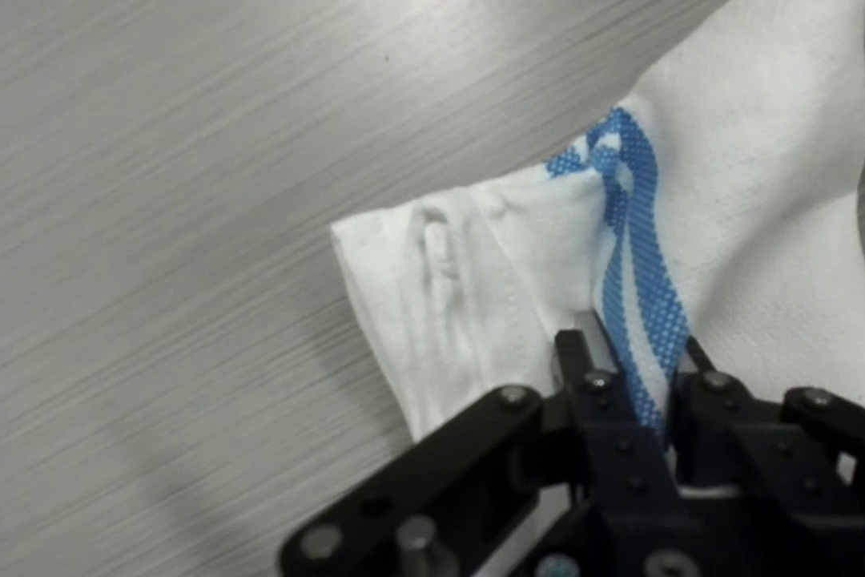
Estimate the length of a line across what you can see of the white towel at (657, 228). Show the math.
Physical span ≈ 15.0 cm
Edges: (340, 262), (855, 207)
Apparent span = √((855 − 340)² + (262 − 207)²) = 518 px
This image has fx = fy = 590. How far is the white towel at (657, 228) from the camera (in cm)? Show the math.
Depth = focal length × physical span / apparent span = 590 × 15.0 / 518 = 17.1 cm
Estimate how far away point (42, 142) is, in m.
0.19
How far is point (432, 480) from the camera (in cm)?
9.6
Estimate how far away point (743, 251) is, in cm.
15.8
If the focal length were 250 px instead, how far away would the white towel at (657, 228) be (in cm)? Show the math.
Depth = focal length × physical span / apparent span = 250 × 15.0 / 518 = 7.2 cm
